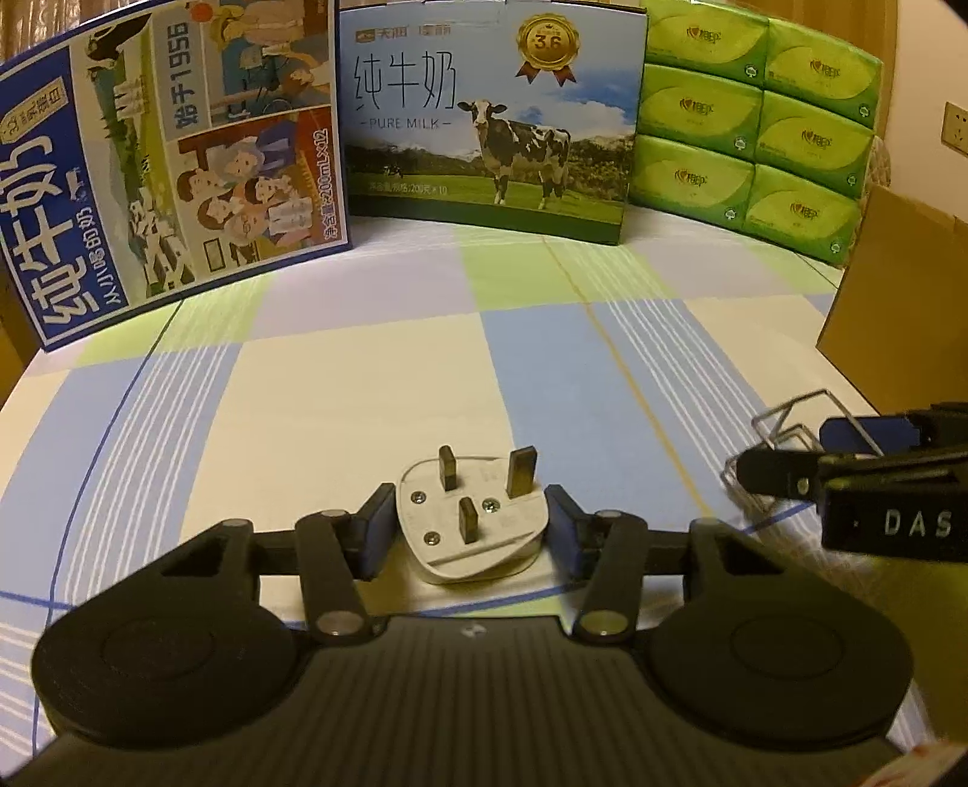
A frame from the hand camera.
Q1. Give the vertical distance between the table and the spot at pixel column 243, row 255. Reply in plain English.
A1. It's 2.0 cm up.

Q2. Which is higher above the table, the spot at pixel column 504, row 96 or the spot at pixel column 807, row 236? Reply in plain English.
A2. It's the spot at pixel column 504, row 96.

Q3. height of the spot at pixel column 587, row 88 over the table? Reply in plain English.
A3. Its height is 12.8 cm.

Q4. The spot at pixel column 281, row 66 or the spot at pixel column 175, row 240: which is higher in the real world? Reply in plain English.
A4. It's the spot at pixel column 281, row 66.

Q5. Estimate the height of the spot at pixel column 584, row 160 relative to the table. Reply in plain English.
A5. It's 7.0 cm up.

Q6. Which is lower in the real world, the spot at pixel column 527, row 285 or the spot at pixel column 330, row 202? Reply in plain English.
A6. It's the spot at pixel column 527, row 285.

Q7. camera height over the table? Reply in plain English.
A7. The camera is at 14.9 cm.

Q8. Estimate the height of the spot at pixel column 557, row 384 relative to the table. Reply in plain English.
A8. Its height is 0.0 cm.

